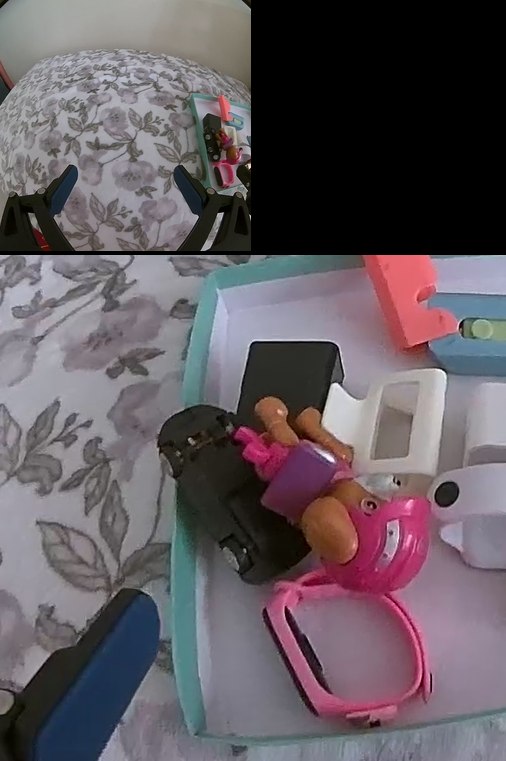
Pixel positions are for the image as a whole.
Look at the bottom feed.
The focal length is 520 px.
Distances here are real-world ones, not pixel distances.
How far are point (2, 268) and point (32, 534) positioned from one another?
28.5 cm

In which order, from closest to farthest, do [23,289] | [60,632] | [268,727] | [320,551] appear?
[320,551] < [268,727] < [60,632] < [23,289]

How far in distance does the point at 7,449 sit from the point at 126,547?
0.381 ft

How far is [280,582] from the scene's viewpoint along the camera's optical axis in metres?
0.191

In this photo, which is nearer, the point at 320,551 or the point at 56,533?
the point at 320,551

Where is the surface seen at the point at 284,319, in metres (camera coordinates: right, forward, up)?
(0.015, 0.272, 0.103)

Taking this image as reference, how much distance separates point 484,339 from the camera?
211 millimetres

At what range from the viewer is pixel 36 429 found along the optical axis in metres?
0.291

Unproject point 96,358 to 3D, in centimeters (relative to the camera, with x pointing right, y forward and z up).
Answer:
(-10.0, 30.3, 8.8)

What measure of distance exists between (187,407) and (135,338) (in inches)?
4.03

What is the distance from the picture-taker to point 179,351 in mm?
285

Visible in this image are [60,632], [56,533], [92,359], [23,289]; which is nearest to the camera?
[60,632]

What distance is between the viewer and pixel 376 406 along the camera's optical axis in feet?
0.677

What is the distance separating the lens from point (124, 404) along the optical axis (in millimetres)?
280

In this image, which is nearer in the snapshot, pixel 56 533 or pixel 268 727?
pixel 268 727

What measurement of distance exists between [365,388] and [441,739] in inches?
6.37

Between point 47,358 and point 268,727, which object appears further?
point 47,358

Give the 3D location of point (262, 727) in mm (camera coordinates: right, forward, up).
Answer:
(0, 189, -85)

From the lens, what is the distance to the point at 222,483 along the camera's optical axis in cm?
19.6

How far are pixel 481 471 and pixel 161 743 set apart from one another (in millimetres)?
165

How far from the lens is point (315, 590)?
191 millimetres

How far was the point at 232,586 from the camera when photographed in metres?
0.216

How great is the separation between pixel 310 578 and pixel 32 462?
181 mm
